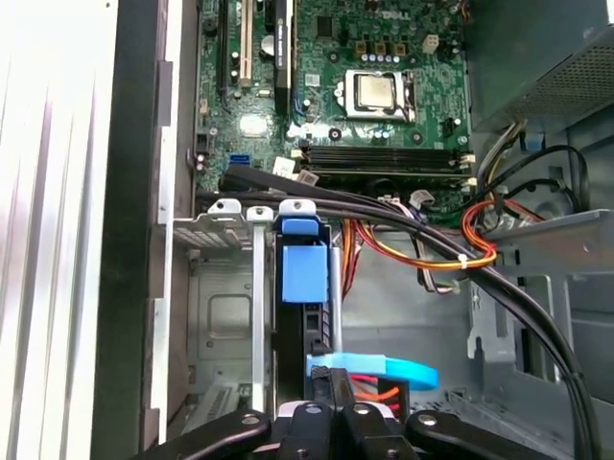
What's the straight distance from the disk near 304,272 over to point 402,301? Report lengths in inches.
roughly 7.4 in
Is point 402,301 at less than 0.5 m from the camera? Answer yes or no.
yes
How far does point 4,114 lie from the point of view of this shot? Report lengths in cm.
I'd estimate 33.0 cm.
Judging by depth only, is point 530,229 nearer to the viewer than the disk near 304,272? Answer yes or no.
no
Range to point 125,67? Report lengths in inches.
It's about 6.5 in away.
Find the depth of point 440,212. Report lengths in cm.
The camera is 33.4 cm from point 440,212.
